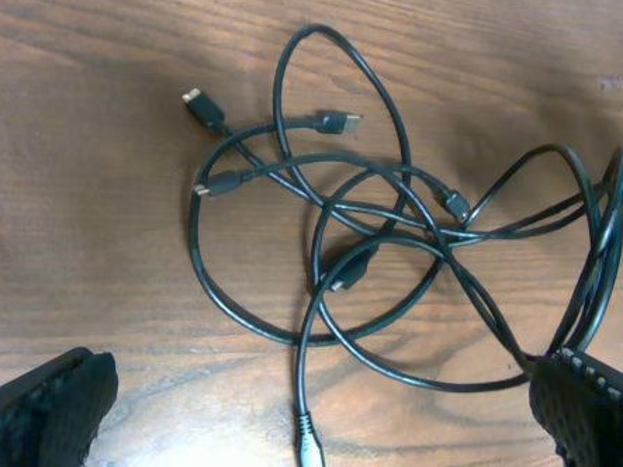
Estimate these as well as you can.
> how far forward along the gripper's axis is the plug at (335, 123) relative to the finger tips
0.247 m.
